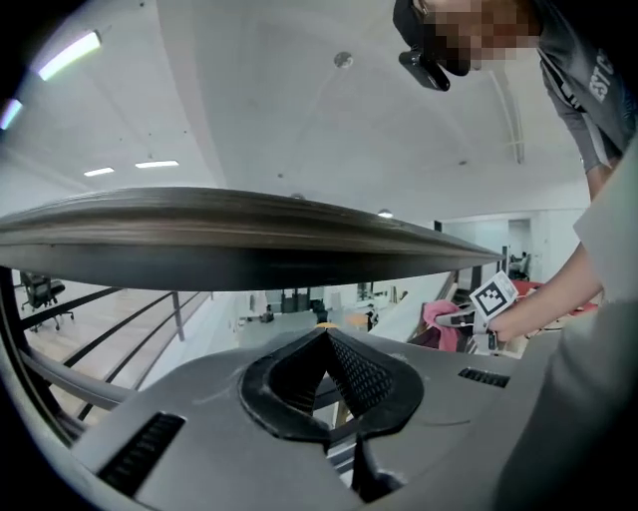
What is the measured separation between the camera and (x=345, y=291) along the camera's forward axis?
975.0 cm

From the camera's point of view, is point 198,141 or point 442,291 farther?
point 442,291

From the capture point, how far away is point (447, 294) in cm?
358.3

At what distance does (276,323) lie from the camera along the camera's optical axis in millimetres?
7232

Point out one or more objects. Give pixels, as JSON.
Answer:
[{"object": "handrail", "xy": [249, 235]}, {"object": "cloth", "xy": [448, 337]}]

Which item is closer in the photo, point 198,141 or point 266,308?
point 198,141

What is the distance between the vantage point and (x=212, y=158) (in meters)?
1.611

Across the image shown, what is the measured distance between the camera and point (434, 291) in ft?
10.778

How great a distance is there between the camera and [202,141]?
1236 millimetres

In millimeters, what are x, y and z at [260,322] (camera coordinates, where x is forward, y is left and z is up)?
(7123, 3179, -3580)

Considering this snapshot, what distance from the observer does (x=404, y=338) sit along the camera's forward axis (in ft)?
9.080

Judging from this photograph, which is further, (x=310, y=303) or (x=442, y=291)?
(x=310, y=303)

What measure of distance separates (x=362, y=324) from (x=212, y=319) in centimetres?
570.8

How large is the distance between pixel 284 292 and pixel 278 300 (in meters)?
0.572

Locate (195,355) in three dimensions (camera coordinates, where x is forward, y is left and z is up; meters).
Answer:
(0.916, 1.076, -0.870)

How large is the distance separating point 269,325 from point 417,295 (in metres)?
6.735

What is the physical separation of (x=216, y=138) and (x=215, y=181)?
1.155 m

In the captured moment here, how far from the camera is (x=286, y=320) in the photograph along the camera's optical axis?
24.982 ft
